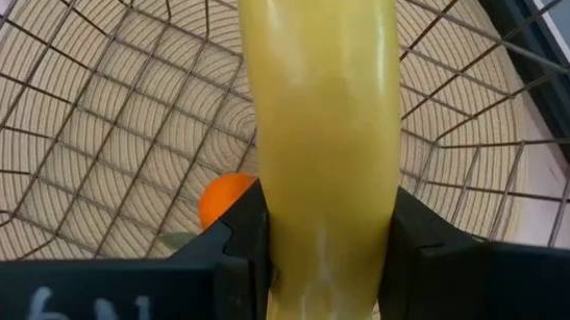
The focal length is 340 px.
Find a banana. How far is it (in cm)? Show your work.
Position in the image: (319, 101)
Edges: (257, 136), (400, 124)
Size in the image = √((400 − 257)² + (136 − 124)²) = 144 px
Actual size ≈ 3.3 cm
Distance = focal length × actual size / size in the image = 340 × 3.3 / 144 = 7.8 cm
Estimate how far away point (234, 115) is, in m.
0.22
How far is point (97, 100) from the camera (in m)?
0.22
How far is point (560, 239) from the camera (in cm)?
22.3
